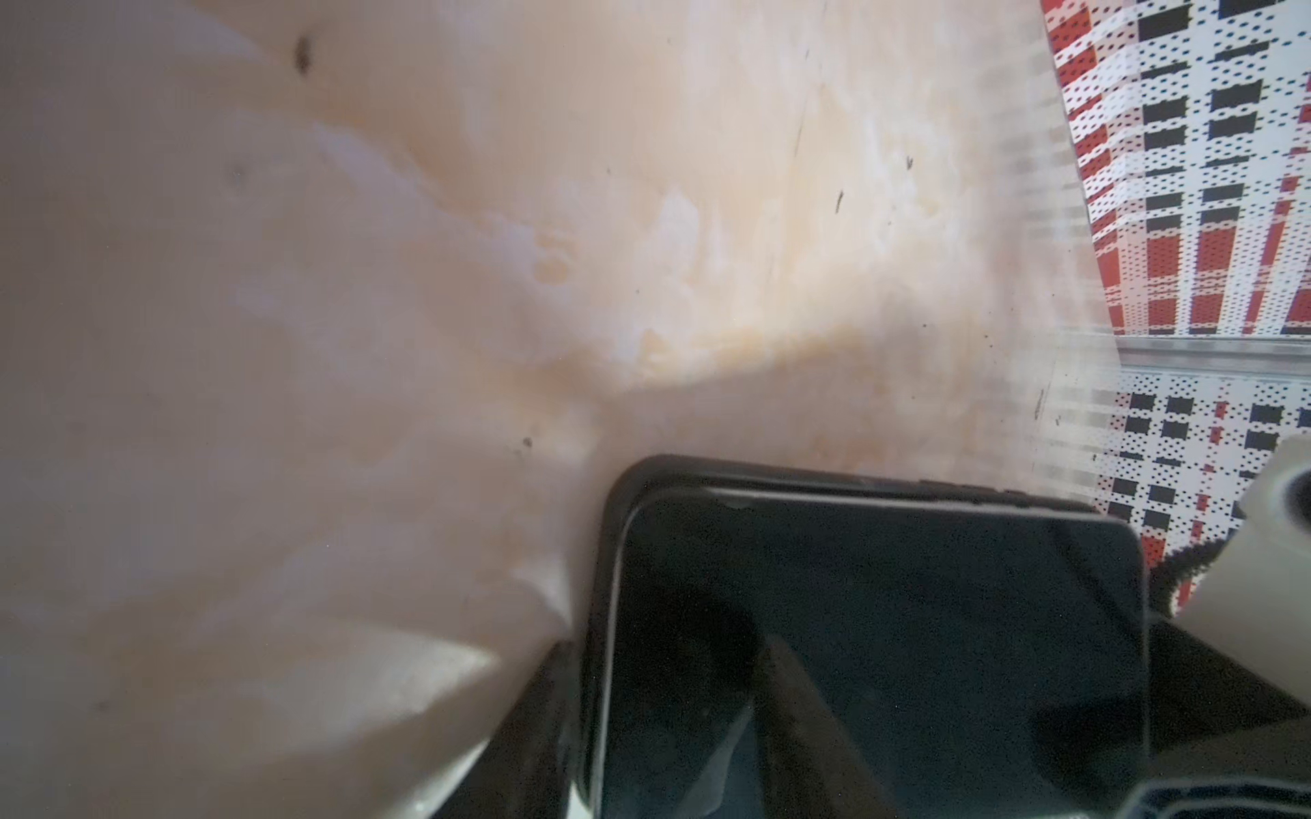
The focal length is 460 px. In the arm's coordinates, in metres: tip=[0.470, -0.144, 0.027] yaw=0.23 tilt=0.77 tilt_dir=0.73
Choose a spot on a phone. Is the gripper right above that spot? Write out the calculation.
Phone: at (879, 639)
Going straight down, the gripper lands at: (661, 672)
Error right in the image ≈ 0.046 m
Error up in the image ≈ -0.001 m
Image right, in the arm's axes = (cos(yaw), sin(yaw)) = (cos(0.23), sin(0.23)) = (0.974, 0.228)
Image up, in the arm's axes = (-sin(yaw), cos(yaw)) = (-0.228, 0.974)
Move = error right × image right + error up × image up = 0.046 × (0.974, 0.228) + (-0.001) × (-0.228, 0.974) = (0.045, 0.010) m
Target = tip + move = (0.470, -0.144) + (0.045, 0.010) = (0.515, -0.134) m
Distance to move = √(0.045² + 0.010²) = 0.046 m
Lined up (within 0.02 m)? 0.046 ≥ 0.02, so no
